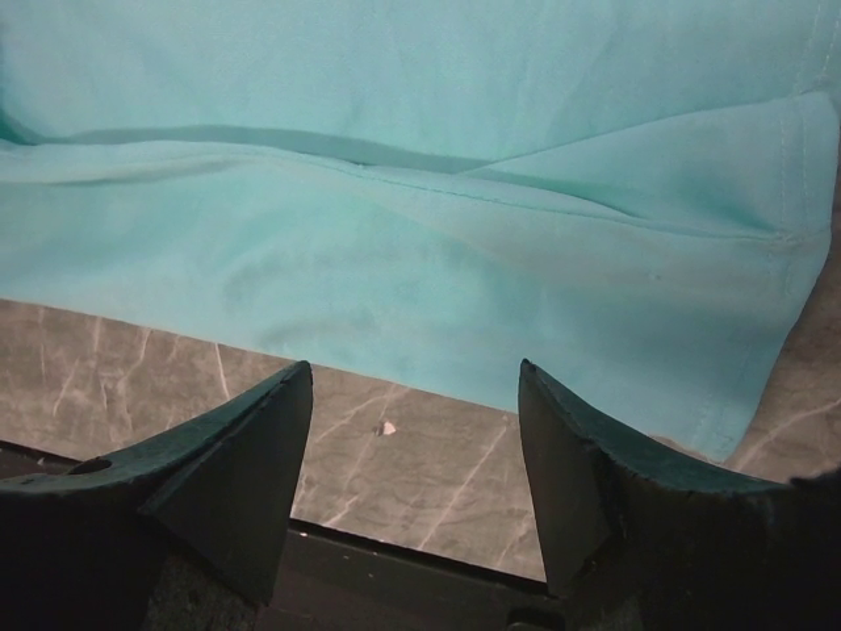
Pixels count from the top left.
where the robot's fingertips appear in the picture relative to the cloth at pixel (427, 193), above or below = below
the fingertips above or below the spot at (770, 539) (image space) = above
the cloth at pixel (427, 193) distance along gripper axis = 9 cm
